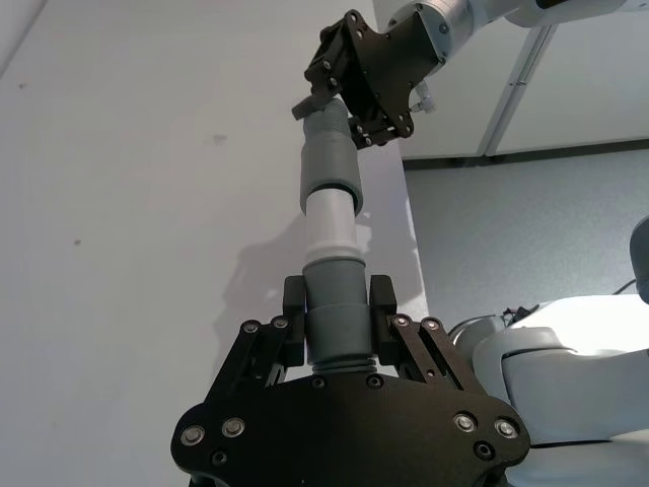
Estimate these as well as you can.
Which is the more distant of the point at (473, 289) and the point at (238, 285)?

the point at (473, 289)

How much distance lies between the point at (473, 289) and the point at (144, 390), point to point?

104.8 centimeters

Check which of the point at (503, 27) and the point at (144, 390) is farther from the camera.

the point at (503, 27)

